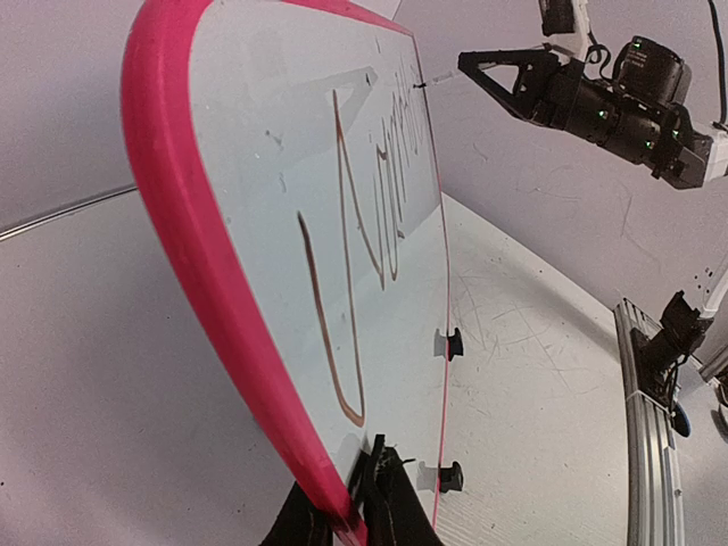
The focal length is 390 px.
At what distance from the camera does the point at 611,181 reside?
0.63m

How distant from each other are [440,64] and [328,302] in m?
0.82

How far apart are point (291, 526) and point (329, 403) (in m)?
0.03

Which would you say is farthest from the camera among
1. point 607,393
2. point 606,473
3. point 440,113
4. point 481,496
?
point 440,113

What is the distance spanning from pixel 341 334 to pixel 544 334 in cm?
52.1

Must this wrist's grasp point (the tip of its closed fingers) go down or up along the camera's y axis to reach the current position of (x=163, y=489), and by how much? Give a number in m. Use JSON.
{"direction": "down", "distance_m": 0.096}

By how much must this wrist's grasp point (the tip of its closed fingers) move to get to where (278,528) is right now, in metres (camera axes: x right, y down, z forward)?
(-0.014, -0.004, -0.035)

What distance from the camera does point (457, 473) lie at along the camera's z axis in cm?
26.7

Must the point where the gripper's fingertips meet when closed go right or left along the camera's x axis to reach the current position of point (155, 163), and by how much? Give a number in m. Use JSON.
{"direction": "left", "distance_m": 0.022}

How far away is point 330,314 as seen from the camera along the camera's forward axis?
8.0 cm

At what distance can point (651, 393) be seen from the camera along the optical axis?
47.1 cm

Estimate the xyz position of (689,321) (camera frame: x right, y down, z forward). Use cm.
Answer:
(54.8, 9.0, 46.4)

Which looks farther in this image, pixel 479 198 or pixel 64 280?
pixel 479 198

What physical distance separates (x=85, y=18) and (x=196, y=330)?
34.0 cm

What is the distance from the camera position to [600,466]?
34.5 cm

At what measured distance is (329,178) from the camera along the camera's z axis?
0.09 metres

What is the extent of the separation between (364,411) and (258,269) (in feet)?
0.19

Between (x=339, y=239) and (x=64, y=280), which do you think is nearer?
(x=339, y=239)

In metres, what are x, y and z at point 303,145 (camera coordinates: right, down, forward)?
(-0.010, -0.023, 0.071)

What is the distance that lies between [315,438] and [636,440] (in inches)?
21.62

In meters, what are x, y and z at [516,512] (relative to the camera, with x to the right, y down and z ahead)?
(0.144, 0.218, 0.275)

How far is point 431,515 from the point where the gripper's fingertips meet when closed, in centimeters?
22.2

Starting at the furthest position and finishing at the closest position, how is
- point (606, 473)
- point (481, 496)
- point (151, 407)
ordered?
1. point (606, 473)
2. point (481, 496)
3. point (151, 407)

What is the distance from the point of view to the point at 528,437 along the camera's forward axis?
0.35m

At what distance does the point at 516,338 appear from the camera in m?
0.48

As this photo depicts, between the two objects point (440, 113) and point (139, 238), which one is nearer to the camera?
point (139, 238)

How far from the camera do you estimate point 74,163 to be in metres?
0.37
